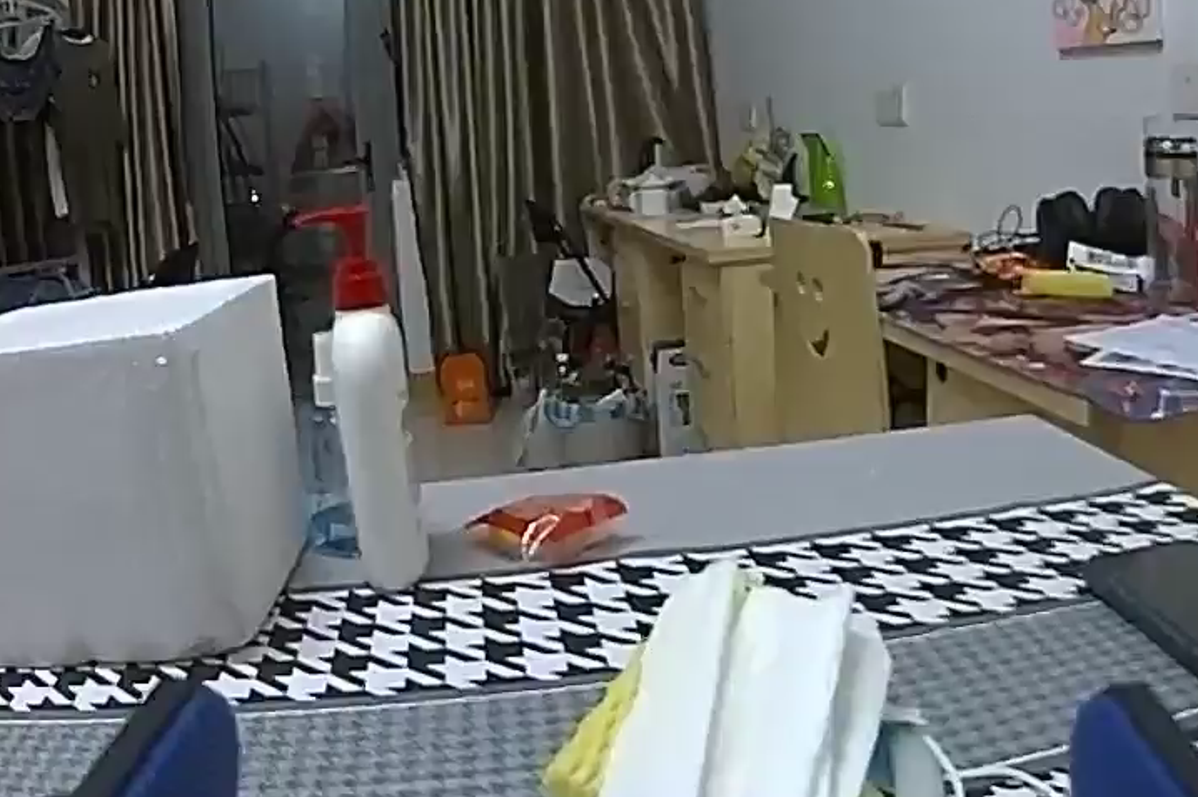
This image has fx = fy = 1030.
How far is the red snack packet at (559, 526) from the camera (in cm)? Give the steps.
Physical size ≈ 8.2 cm
Edge pixels: (473, 533), (616, 523)
Apparent size = √((616 − 473)² + (533 − 523)²) = 143 px
Distance from the camera = focal length × physical size / apparent size = 1030 × 8.2 / 143 = 59.1 cm
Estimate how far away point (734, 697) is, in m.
0.305
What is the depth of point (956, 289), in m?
1.325
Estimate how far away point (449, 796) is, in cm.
34.8
